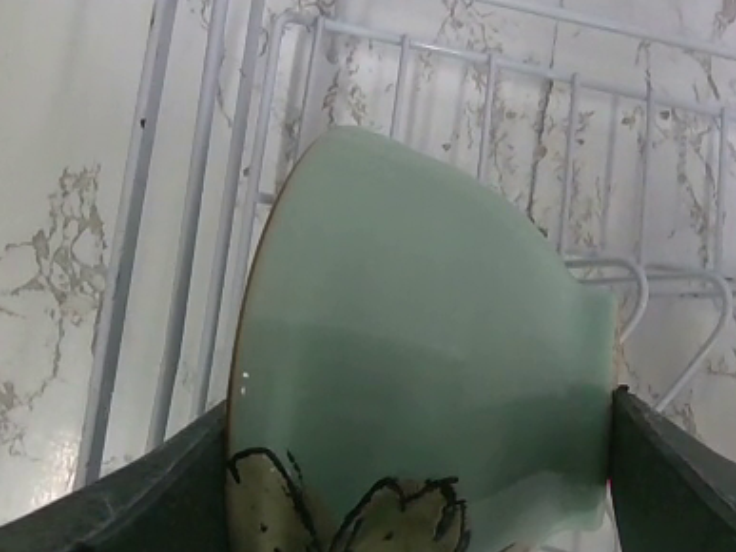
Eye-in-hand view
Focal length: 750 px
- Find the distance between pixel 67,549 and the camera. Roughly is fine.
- 8 cm
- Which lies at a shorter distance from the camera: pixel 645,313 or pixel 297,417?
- pixel 297,417
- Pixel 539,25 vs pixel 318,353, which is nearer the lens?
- pixel 318,353
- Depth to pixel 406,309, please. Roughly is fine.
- 13 cm
